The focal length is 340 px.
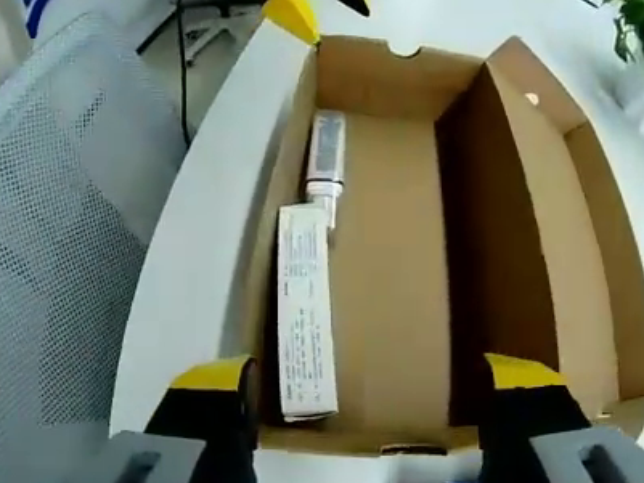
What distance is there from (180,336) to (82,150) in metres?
0.166

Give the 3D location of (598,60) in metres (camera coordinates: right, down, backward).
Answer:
(0.564, -0.371, -0.449)

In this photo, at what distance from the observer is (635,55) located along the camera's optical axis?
0.295 metres

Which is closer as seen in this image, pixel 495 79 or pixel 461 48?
pixel 495 79

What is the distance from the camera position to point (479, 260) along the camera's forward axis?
230 millimetres

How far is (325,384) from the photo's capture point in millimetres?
154

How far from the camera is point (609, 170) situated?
0.788 ft

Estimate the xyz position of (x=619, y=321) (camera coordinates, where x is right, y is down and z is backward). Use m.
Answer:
(0.251, 0.078, -0.203)

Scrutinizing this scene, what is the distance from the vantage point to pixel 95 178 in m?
0.235

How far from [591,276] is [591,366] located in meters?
0.091

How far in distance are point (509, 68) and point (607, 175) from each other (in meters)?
0.148

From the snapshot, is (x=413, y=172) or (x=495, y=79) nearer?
(x=495, y=79)

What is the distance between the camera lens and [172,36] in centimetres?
167.8

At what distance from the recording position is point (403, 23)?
0.425m

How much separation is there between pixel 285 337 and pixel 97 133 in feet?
0.735

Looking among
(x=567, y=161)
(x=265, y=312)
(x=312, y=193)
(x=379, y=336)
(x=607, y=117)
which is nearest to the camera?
(x=265, y=312)

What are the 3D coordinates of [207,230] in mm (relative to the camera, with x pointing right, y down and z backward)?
(-92, -8, -263)

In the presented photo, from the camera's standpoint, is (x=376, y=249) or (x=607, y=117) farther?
(x=607, y=117)

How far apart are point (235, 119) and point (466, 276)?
26.1cm

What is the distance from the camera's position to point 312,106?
28.0 cm

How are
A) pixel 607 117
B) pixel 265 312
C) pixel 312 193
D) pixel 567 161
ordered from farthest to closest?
pixel 607 117
pixel 567 161
pixel 312 193
pixel 265 312

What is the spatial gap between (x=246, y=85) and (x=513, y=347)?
1.164ft

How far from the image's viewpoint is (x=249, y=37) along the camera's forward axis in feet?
5.269
